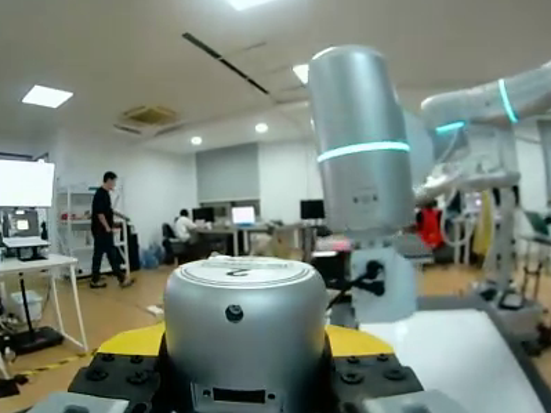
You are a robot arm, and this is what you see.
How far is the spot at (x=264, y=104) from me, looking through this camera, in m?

4.15m

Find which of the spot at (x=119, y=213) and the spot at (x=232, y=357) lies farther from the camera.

The spot at (x=119, y=213)

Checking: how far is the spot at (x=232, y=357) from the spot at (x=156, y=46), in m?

2.97m

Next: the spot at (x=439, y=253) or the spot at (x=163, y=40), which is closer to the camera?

The spot at (x=163, y=40)

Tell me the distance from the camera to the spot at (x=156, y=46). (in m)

2.33m

